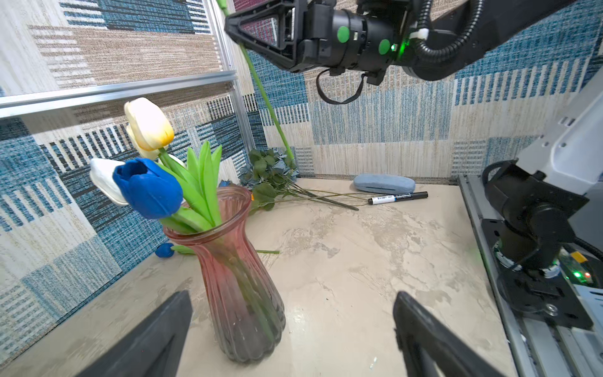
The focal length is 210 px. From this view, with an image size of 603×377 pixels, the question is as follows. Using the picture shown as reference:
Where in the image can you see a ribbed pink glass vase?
(241, 287)

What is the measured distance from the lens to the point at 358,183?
625 mm

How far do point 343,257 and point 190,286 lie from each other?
0.322 metres

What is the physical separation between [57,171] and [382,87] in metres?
0.803

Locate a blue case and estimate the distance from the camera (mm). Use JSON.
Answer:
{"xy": [383, 183], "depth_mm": 584}

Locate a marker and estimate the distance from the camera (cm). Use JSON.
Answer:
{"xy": [398, 198], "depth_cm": 54.9}

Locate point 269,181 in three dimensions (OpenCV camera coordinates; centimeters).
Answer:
(-6.9, -0.2, 72.7)

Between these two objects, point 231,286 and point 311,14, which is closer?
point 311,14

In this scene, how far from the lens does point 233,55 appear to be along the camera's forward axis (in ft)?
2.567

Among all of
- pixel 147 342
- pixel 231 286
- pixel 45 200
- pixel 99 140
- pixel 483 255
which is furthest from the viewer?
pixel 99 140

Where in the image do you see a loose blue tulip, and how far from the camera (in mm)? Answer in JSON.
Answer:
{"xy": [164, 250], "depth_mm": 532}

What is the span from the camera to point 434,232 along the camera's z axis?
1.430 feet

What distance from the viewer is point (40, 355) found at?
373mm

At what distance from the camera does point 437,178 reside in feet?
2.082

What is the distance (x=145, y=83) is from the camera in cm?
52.4

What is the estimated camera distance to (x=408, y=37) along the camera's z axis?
0.237 m

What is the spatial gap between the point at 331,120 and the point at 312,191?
9.16 inches

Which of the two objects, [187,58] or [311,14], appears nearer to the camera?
[311,14]

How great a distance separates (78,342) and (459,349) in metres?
0.581

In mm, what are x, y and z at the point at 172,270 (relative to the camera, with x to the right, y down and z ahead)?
(-275, 195, 495)

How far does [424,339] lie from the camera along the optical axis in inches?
3.00
